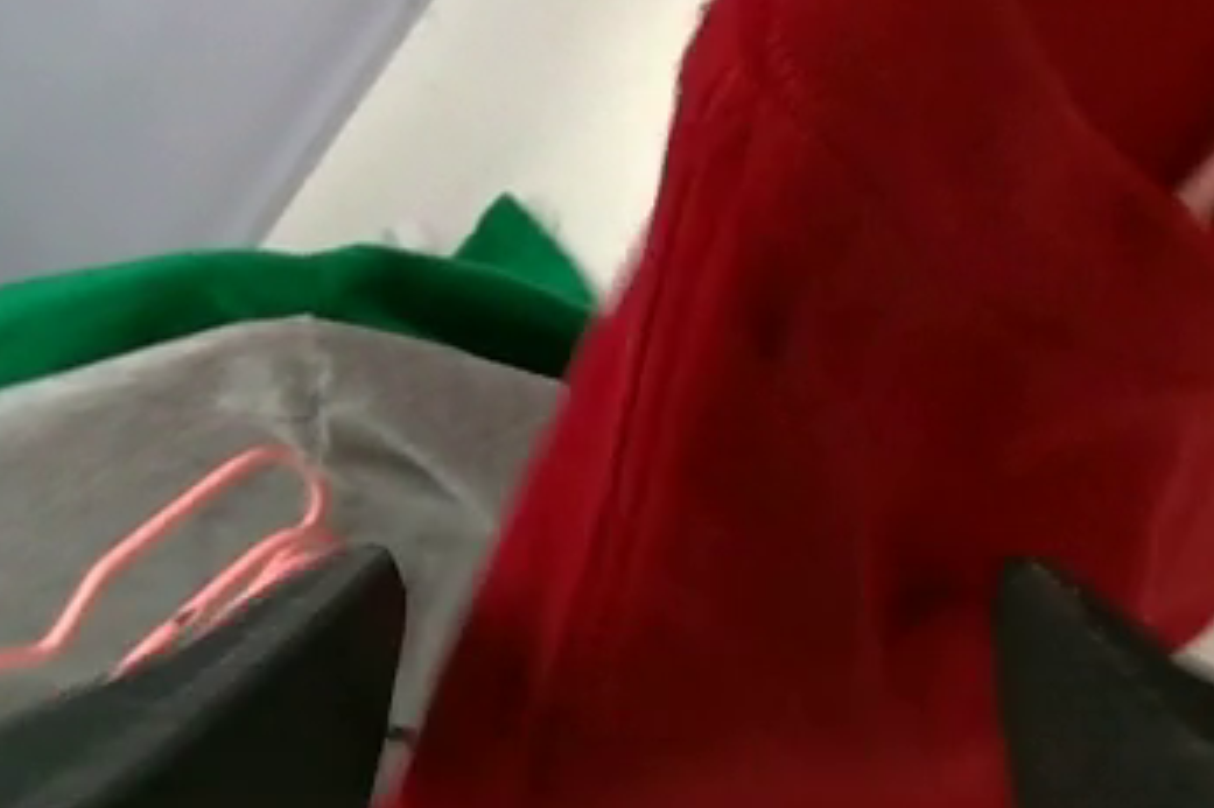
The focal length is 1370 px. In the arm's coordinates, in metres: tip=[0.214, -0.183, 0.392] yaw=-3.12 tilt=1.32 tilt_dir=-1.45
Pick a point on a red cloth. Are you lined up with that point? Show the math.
Red cloth: pixel (820, 722)
Where the gripper would land if lowered vertically: (688, 579)
Error right in the image ≈ 0.012 m
Error up in the image ≈ -0.014 m
Image right, in the arm's axes = (cos(yaw), sin(yaw)) = (cos(-3.12), sin(-3.12)) = (-1.000, -0.022)
Image up, in the arm's axes = (-sin(yaw), cos(yaw)) = (0.022, -1.000)
Move = error right × image right + error up × image up = 0.012 × (-1.000, -0.022) + (-0.014) × (0.022, -1.000) = (-0.012, 0.014) m
Goal = tip + move = (0.214, -0.183) + (-0.012, 0.014) = (0.202, -0.169) m
Distance to move = √((-0.012)² + 0.014²) = 0.018 m
Lined up (within 0.02 m)? 0.018 < 0.02, so yes
